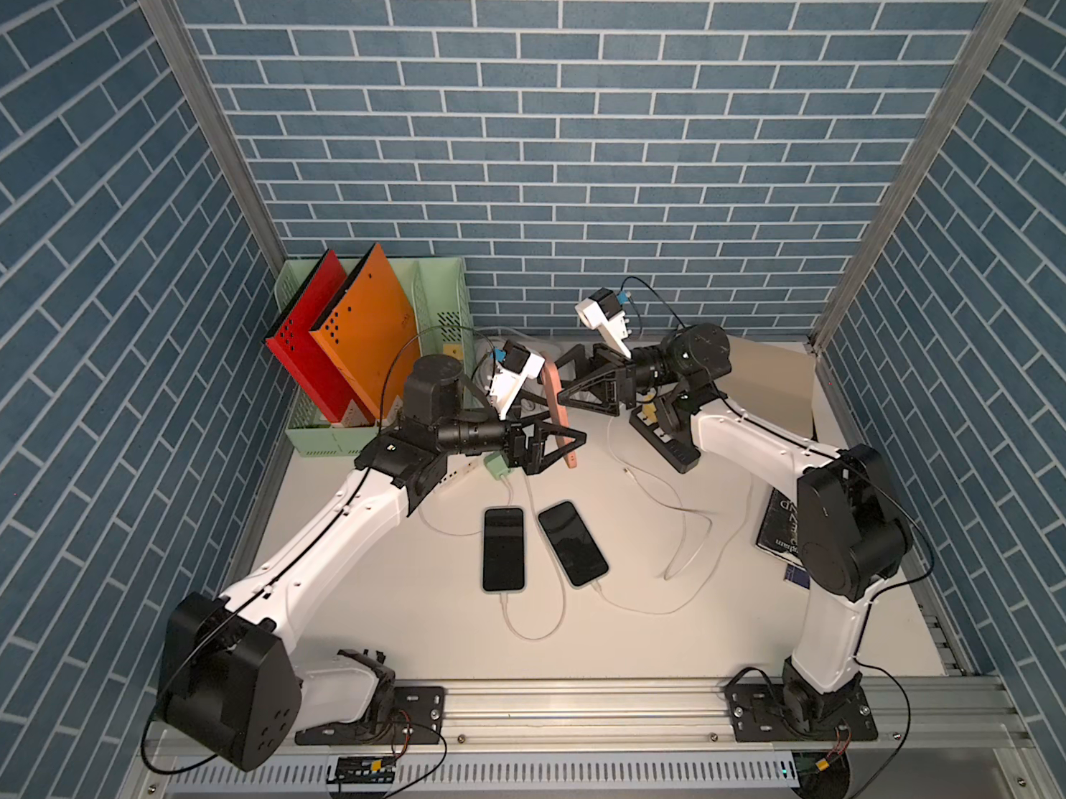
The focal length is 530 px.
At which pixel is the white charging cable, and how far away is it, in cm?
(679, 548), 92.1 cm
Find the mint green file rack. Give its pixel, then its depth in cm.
(294, 274), 100.3 cm
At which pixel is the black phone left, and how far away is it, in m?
(503, 528), 0.937 m
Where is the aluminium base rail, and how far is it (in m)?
(335, 712), 0.584 m
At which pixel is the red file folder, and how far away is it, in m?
(293, 339), 0.836 m
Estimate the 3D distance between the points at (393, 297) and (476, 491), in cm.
40.6
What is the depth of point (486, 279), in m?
1.148
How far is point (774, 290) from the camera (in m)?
1.172
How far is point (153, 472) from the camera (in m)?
0.745
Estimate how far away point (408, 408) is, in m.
0.594
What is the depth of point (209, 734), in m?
0.413
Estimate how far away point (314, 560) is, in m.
0.464
